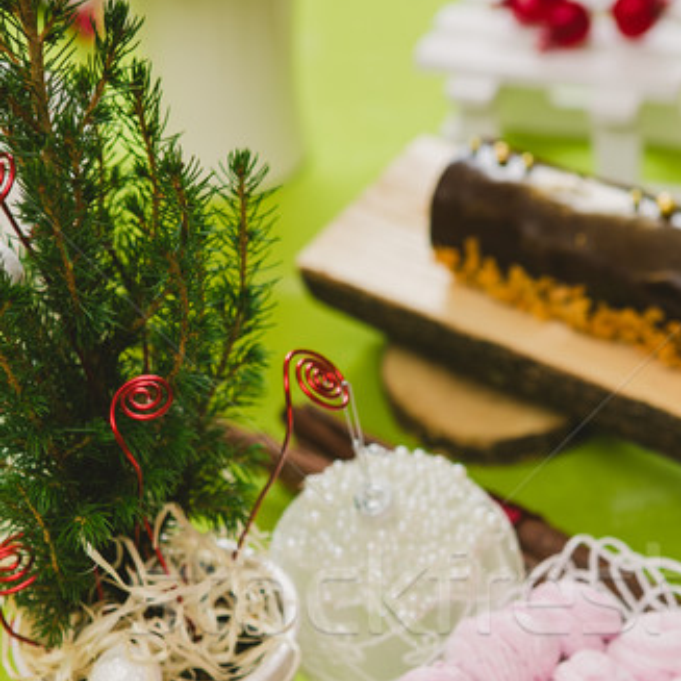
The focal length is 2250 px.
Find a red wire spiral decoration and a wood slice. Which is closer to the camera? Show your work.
Red wire spiral decoration: pixel (317, 392), depth ≈ 85.8 cm
Wood slice: pixel (465, 413), depth ≈ 114.7 cm
Depths: 85.8 < 114.7
Closer to the camera: red wire spiral decoration
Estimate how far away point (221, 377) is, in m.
0.868
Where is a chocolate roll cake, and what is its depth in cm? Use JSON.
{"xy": [623, 263], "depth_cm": 107.3}
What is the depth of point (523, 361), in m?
1.103
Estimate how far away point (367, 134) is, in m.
1.398
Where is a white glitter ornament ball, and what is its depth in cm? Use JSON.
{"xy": [390, 565], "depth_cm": 94.6}
